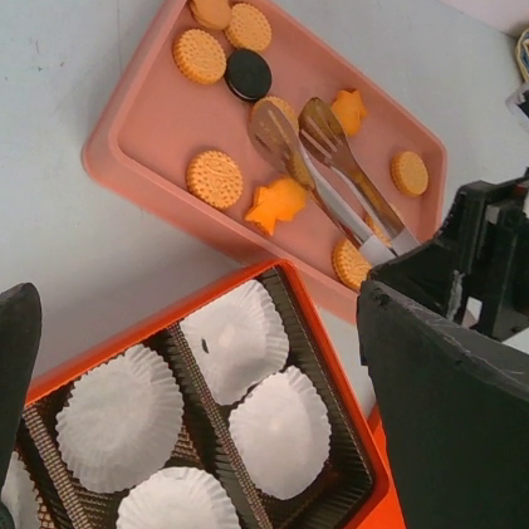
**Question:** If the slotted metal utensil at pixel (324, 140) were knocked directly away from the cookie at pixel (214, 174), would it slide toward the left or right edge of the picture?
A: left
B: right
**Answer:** B

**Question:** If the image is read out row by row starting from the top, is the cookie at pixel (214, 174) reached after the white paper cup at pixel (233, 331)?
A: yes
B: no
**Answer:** B

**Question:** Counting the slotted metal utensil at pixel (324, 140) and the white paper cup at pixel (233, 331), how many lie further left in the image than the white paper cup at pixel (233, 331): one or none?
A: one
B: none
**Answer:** B

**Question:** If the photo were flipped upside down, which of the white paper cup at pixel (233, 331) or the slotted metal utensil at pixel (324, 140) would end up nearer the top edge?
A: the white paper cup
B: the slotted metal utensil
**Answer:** A

